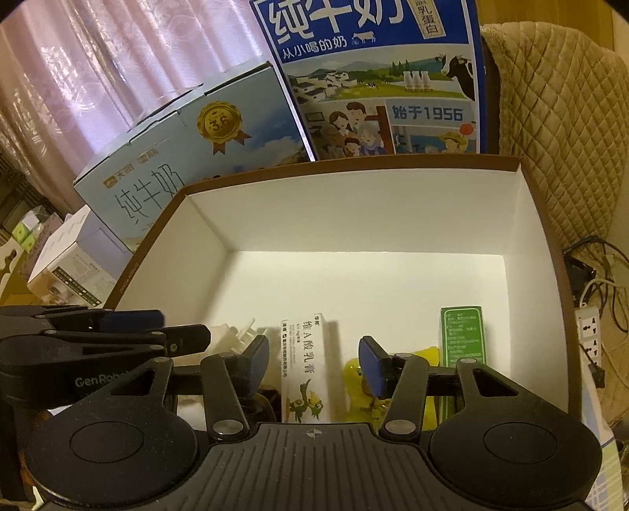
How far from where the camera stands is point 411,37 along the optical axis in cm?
19.4

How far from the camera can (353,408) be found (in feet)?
0.687

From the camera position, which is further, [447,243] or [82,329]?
[447,243]

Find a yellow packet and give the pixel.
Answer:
[354, 374]

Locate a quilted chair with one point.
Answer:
(558, 130)

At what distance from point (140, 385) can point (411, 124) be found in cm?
32.2

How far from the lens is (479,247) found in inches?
10.08

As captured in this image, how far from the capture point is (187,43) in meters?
0.831

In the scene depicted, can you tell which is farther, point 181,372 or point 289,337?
point 289,337

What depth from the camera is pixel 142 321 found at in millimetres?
193

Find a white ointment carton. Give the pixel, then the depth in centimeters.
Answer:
[305,366], 23.0 centimeters

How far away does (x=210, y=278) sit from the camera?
356 millimetres

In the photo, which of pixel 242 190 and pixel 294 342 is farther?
pixel 242 190

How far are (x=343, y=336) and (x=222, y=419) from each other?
21.2 centimetres

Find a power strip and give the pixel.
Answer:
(590,334)

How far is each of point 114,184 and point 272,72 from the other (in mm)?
218

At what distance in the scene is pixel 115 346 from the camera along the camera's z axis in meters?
0.111

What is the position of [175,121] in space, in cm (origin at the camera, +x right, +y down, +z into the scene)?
(-14.0, -15.5, 24.8)

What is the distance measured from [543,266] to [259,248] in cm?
30.7

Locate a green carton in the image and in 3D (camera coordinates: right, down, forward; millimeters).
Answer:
[462,334], at (98, 41, 173)

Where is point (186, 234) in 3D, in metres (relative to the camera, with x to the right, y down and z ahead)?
(-0.146, -0.044, 0.315)

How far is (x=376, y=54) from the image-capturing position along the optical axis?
22.4 cm

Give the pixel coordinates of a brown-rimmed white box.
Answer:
(516,166)
